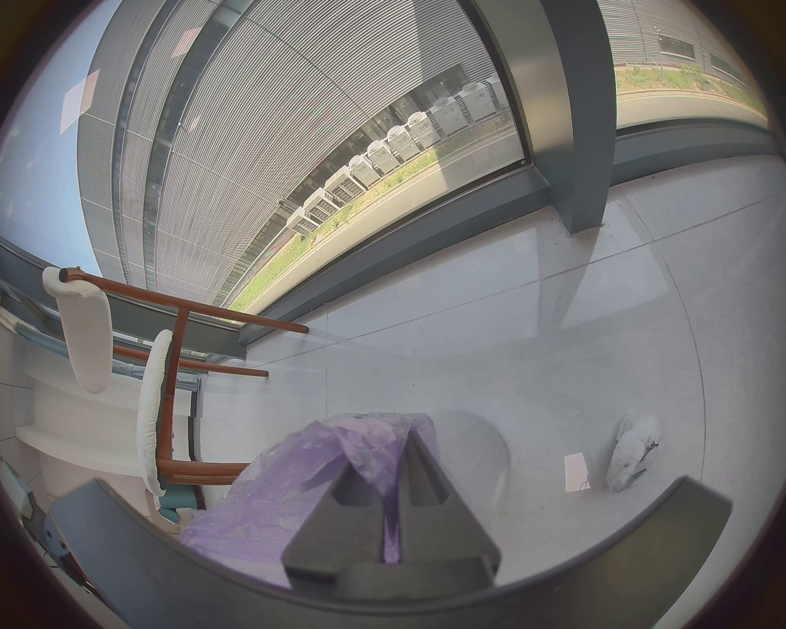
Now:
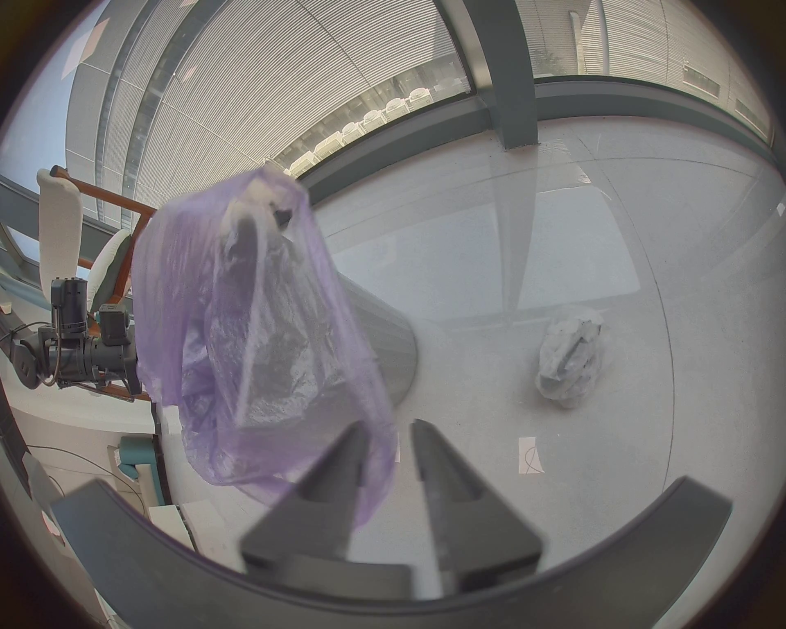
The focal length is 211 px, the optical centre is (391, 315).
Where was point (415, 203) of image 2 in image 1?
[485, 300]
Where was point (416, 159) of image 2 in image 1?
[474, 242]
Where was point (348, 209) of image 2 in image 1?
[407, 298]
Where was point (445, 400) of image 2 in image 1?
[532, 490]
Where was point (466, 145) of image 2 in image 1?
[527, 227]
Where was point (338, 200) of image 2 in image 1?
[391, 284]
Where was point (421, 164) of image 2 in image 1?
[482, 249]
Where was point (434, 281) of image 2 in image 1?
[517, 389]
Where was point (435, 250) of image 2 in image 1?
[515, 357]
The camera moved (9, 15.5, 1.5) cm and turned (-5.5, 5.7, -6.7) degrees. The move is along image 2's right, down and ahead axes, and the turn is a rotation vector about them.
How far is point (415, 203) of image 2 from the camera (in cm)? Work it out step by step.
Match in image 1: (485, 300)
Lens distortion: too large to triangulate
Depth by eye ≈ 34.7 cm
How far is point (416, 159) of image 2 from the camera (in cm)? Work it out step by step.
Match in image 1: (474, 242)
Lens distortion: too large to triangulate
Depth by eye ≈ 36.9 cm
